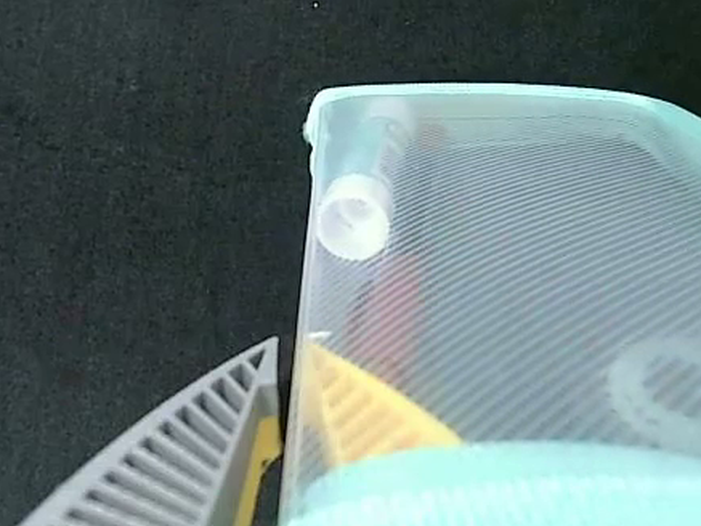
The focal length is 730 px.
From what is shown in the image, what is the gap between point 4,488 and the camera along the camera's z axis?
24.3 cm

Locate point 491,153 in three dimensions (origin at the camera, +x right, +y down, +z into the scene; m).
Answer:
(0.038, -0.030, 0.198)

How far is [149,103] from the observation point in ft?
0.76

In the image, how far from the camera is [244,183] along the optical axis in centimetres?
23.5

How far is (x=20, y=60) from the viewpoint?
0.23m

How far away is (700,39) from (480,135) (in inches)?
3.65

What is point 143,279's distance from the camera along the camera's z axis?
0.24 m

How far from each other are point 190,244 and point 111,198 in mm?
29

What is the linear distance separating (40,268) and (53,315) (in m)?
0.02

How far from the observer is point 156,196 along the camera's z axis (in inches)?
9.22

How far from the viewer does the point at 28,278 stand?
9.25 inches

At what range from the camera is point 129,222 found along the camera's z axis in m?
0.23

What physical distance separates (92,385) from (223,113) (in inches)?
3.93

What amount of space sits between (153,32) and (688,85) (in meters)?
0.17

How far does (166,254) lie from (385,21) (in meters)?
0.10

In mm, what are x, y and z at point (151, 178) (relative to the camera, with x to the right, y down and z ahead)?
(-64, -27, 233)

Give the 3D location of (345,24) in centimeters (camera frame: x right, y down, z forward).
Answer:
(-0.2, -7.6, 23.1)

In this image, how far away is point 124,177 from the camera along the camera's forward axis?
0.764 ft
